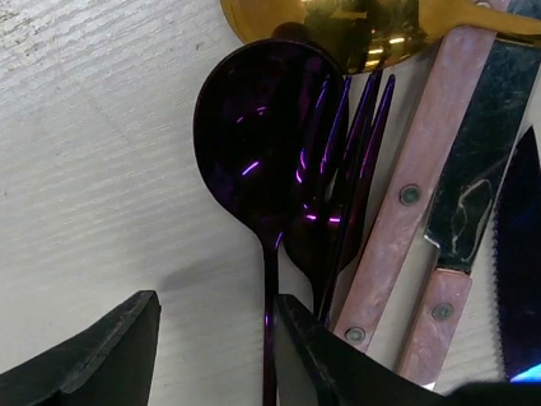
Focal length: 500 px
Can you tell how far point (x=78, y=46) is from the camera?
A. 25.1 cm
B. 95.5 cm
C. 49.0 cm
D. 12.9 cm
D. 12.9 cm
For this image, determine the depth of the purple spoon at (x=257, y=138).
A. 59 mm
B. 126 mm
B. 126 mm
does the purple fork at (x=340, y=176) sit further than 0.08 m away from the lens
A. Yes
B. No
A. Yes
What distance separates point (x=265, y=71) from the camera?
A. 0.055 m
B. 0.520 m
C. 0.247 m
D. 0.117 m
D. 0.117 m
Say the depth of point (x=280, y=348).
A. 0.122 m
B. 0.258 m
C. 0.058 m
A. 0.122 m
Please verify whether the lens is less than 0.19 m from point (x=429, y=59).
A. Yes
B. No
A. Yes
